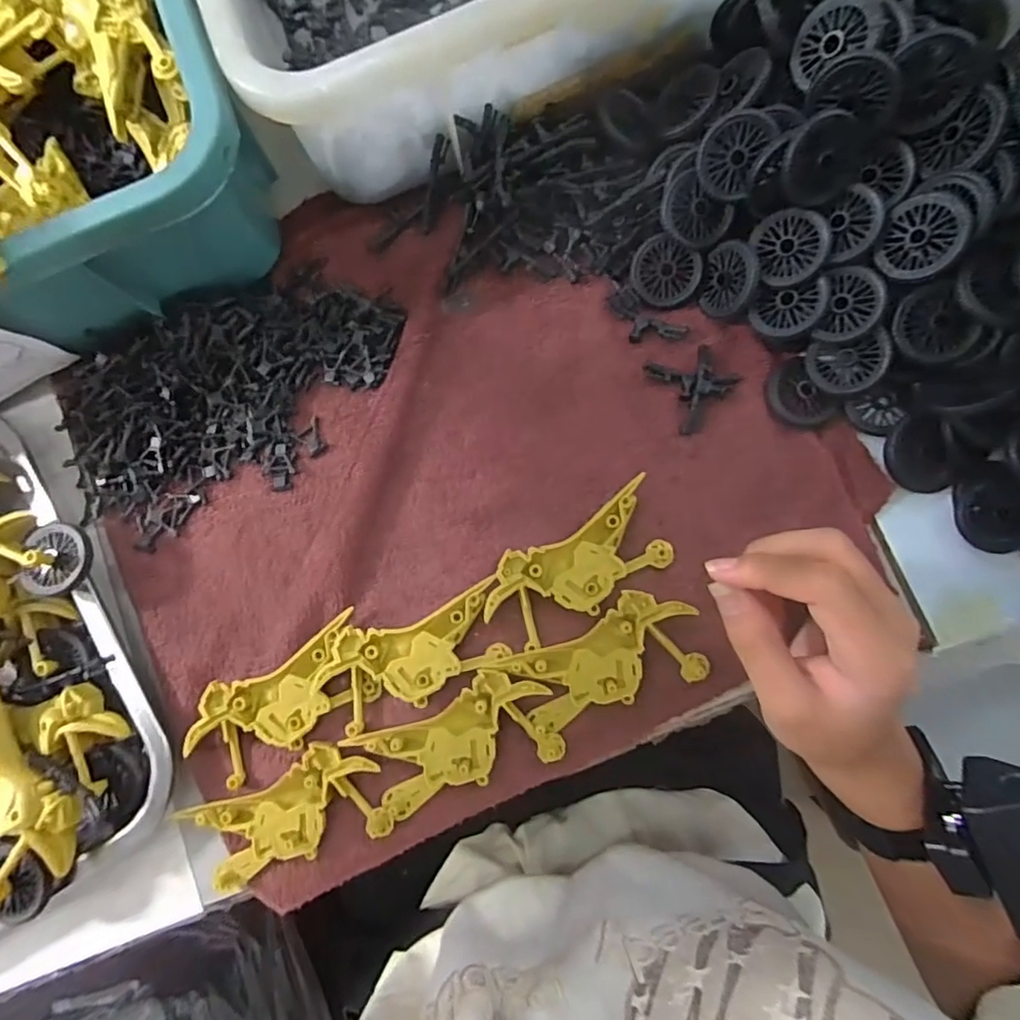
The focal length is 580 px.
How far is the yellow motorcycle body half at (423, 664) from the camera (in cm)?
29.8
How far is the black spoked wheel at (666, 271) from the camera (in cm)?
31.8
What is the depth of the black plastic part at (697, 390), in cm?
31.1
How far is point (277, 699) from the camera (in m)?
0.297
